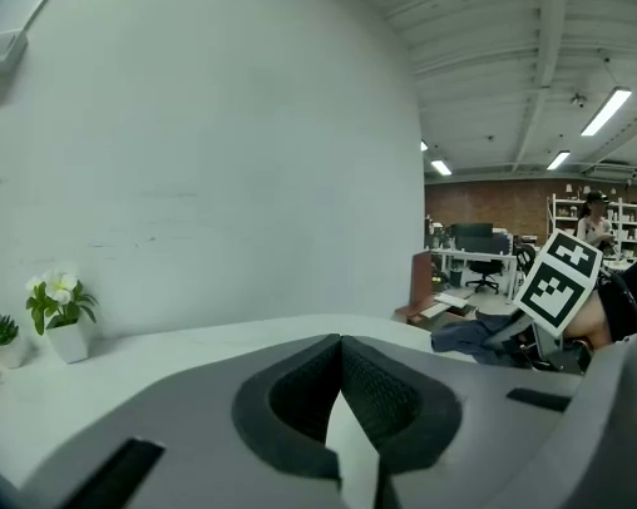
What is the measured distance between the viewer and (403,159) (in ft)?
3.192

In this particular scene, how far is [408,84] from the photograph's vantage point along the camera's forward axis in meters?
1.013

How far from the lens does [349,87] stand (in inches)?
23.86

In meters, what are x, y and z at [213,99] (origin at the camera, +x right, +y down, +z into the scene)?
(-0.247, -0.345, 0.328)

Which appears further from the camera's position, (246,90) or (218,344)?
(246,90)

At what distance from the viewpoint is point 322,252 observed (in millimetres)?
610

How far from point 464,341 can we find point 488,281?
374.3 centimetres

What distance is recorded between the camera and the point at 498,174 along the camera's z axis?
324.3 centimetres

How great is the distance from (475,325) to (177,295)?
54.7 cm

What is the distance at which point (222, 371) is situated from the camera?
2.79 inches

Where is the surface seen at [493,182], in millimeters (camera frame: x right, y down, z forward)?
(4383, -1789, 3425)

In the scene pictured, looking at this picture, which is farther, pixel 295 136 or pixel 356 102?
pixel 356 102

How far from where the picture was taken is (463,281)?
3.149 meters

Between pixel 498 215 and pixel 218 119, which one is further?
pixel 498 215

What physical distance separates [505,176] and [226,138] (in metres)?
5.760

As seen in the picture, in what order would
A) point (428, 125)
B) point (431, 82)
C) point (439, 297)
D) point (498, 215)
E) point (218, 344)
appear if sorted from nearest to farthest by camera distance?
1. point (218, 344)
2. point (439, 297)
3. point (431, 82)
4. point (428, 125)
5. point (498, 215)

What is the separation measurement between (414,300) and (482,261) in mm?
2639

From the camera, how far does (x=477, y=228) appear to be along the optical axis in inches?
95.73

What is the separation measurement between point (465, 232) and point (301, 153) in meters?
3.188

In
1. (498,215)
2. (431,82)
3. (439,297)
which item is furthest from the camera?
(498,215)

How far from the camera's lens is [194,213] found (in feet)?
1.175

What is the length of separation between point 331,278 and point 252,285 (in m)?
0.281

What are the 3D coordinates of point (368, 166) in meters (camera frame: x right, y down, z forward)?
(0.206, -0.376, 0.735)
